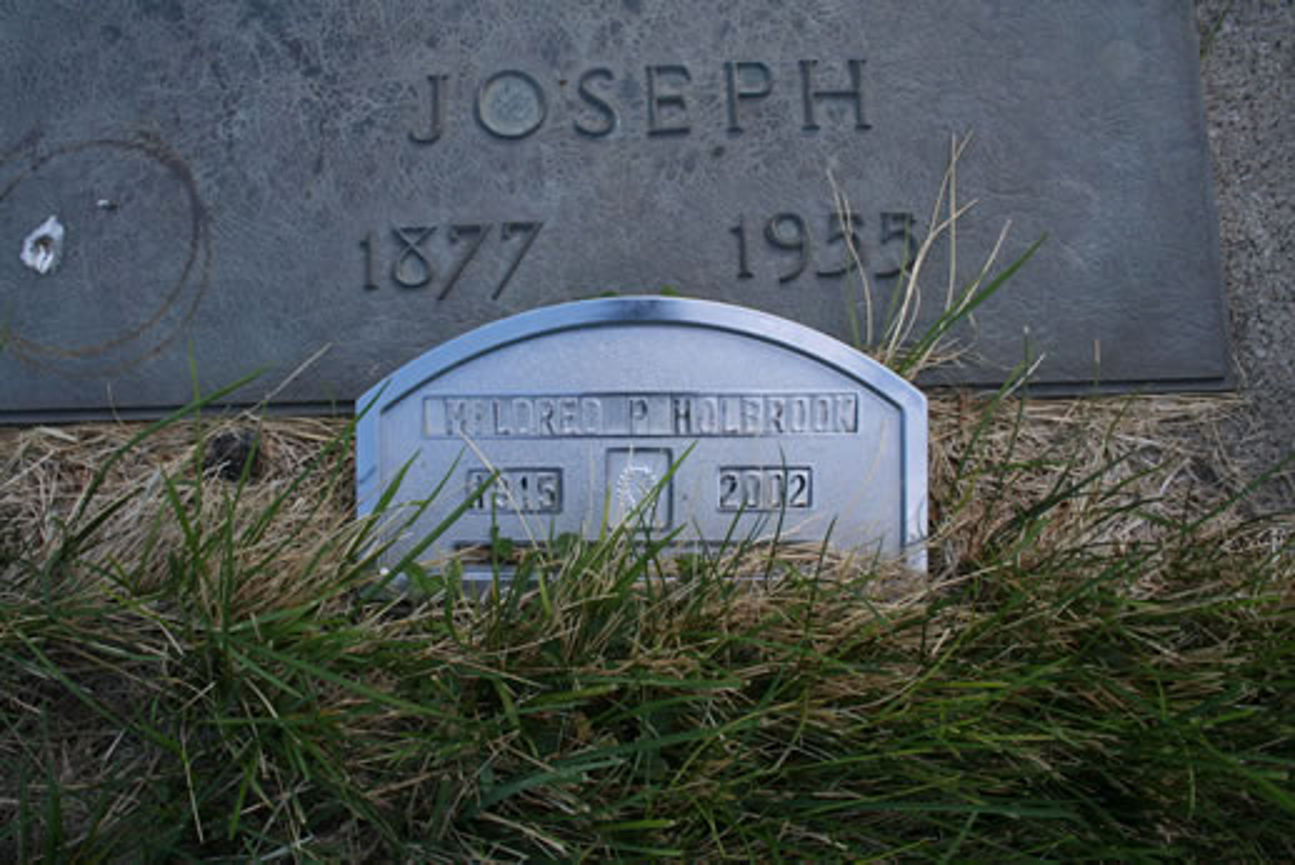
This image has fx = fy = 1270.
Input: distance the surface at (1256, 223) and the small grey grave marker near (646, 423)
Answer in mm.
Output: 213 millimeters
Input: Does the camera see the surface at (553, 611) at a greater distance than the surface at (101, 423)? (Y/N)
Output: N
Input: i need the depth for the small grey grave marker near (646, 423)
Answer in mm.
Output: 373 millimeters
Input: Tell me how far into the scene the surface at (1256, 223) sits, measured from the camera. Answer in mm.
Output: 415 millimeters
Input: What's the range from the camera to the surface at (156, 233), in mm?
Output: 417 millimeters
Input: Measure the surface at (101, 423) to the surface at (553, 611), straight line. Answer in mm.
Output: 179 millimeters
